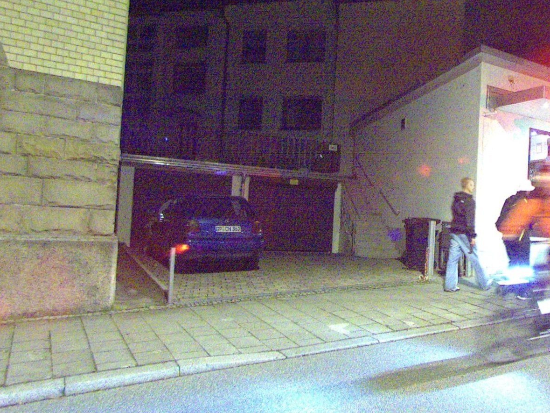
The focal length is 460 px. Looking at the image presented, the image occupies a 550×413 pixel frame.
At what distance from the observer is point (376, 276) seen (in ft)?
25.8

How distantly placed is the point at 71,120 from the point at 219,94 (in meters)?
14.4

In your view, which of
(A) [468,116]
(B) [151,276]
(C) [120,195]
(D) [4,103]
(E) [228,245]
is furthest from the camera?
(C) [120,195]

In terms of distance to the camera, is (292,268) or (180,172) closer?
(292,268)

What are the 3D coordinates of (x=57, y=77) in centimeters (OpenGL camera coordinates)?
(-250, 144, -562)

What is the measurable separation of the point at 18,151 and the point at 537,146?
13.5 m

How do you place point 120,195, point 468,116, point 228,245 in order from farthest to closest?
point 120,195, point 468,116, point 228,245

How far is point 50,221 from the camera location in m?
5.60

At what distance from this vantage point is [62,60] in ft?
18.5

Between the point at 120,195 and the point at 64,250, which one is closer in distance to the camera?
the point at 64,250

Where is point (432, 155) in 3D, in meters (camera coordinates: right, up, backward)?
(3.65, 1.13, -10.28)

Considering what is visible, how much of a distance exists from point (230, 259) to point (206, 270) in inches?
63.0

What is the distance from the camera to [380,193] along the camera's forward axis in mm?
13432

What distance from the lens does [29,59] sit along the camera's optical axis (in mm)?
5518

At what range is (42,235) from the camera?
18.1 feet

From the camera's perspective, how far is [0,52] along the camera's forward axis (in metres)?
5.38

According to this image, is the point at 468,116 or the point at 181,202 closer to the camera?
the point at 181,202

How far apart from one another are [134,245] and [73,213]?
21.3 feet

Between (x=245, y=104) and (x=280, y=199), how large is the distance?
1045 cm

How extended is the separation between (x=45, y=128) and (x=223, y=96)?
47.5 ft

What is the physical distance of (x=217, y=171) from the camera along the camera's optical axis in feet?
42.3

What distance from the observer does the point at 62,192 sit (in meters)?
5.65

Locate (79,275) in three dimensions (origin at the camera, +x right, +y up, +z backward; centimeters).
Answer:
(-226, -77, -568)
